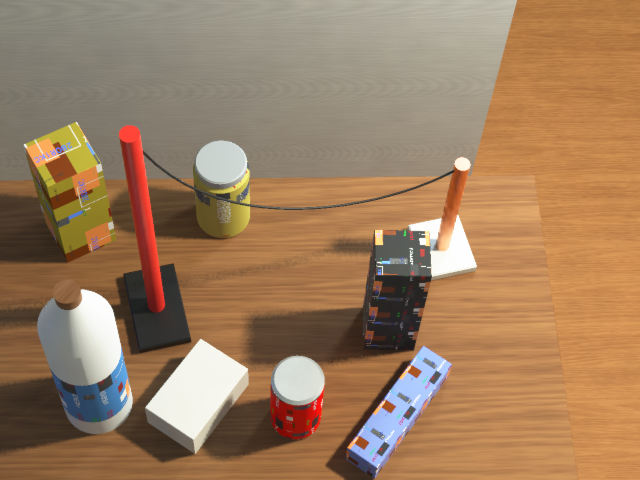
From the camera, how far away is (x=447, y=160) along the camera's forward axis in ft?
7.91

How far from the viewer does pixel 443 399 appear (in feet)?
5.50

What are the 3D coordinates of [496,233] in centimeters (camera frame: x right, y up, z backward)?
(25.2, 0.9, -180.7)

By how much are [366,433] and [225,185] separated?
0.37 metres

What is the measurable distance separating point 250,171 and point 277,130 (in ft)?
0.47

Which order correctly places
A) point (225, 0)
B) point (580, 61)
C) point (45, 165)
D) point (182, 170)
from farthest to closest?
point (580, 61), point (182, 170), point (225, 0), point (45, 165)

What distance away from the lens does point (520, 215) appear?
1.82m

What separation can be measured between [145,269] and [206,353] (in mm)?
137

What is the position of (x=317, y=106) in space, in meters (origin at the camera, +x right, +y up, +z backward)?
(-0.004, 0.237, -2.246)

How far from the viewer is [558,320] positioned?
2539 millimetres

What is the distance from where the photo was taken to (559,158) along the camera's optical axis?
273.6 centimetres

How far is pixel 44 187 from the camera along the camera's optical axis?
1.61 m

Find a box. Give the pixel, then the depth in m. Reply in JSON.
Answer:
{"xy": [396, 289], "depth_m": 1.557}

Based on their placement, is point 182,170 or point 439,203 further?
point 182,170

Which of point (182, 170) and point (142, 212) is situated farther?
point (182, 170)

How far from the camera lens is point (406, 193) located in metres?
1.83

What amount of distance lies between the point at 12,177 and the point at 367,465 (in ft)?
3.65

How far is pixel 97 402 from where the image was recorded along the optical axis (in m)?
1.55
